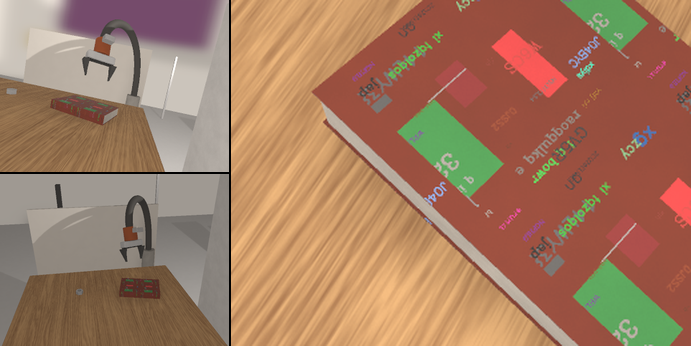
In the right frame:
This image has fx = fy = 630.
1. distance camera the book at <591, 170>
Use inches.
Looks like 10 inches.
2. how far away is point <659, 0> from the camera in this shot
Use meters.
Estimated at 0.33 meters.
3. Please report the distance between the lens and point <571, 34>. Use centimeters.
Estimated at 29 centimeters.
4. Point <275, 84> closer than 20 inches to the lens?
Yes.
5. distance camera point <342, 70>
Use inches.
The depth is 11 inches.
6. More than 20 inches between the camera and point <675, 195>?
No.
